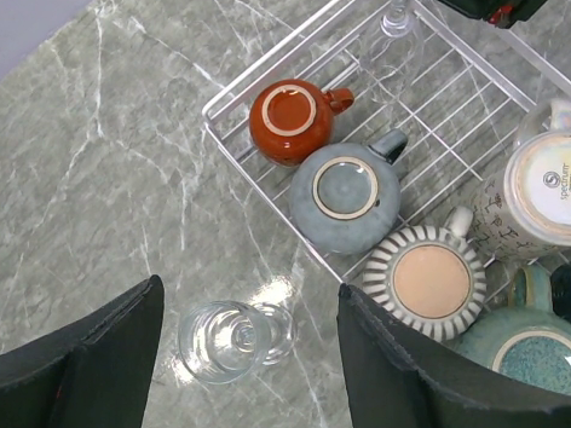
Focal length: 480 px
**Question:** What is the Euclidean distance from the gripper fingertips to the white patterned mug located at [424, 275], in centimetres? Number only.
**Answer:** 26.4

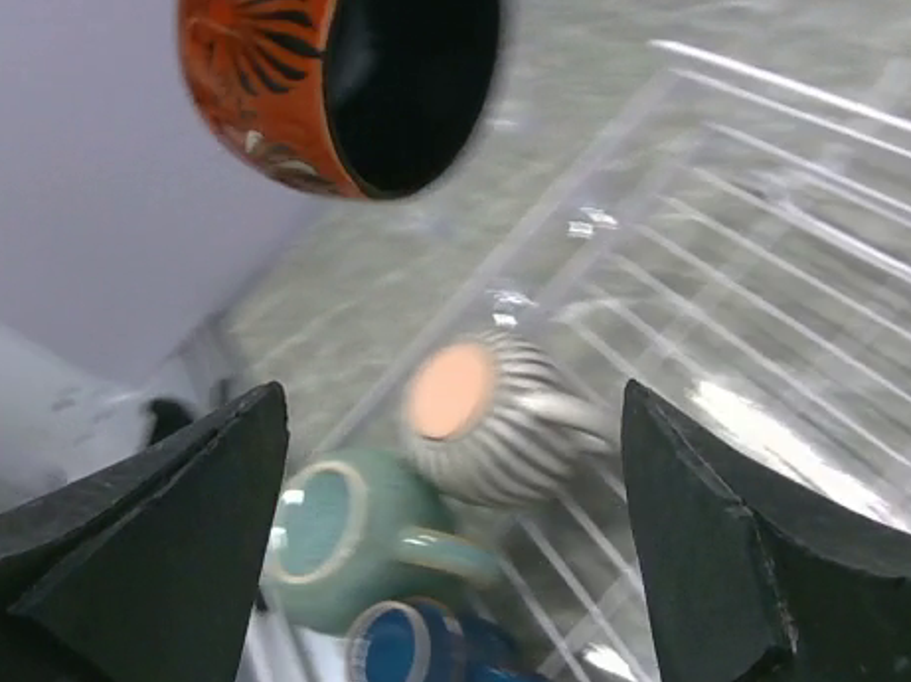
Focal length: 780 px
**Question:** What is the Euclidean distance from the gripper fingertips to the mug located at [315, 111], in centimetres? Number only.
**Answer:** 6.8

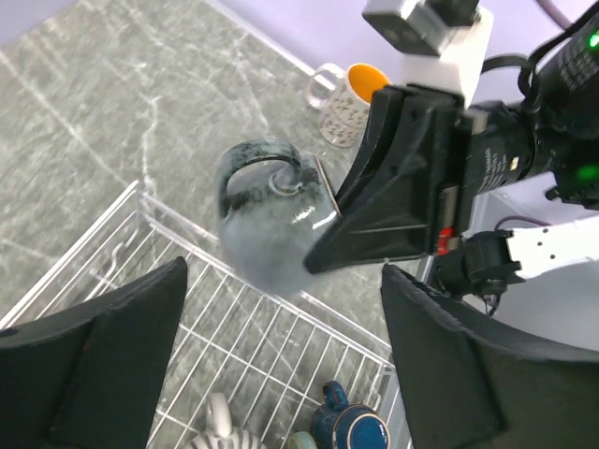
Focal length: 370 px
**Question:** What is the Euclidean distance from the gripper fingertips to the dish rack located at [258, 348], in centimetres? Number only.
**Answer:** 36.5

